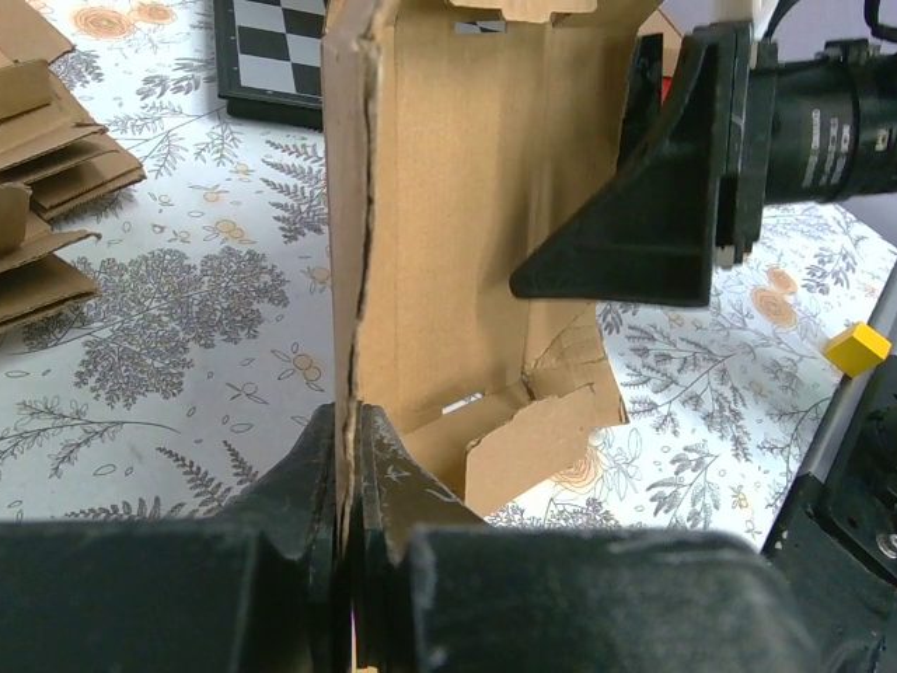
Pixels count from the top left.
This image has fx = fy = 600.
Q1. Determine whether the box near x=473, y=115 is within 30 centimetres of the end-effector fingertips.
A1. yes

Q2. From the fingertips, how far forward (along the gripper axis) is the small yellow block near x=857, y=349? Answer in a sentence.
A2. Counting only the direction the gripper points, the small yellow block near x=857, y=349 is ahead of the jaw tips by 187 millimetres.

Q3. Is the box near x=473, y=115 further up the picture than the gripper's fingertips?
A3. Yes.

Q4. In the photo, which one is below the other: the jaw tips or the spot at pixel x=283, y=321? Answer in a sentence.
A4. In the photo, the jaw tips are below the spot at pixel x=283, y=321.

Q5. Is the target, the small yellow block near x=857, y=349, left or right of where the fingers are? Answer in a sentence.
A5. Relative to my fingers, the small yellow block near x=857, y=349 is on my right.

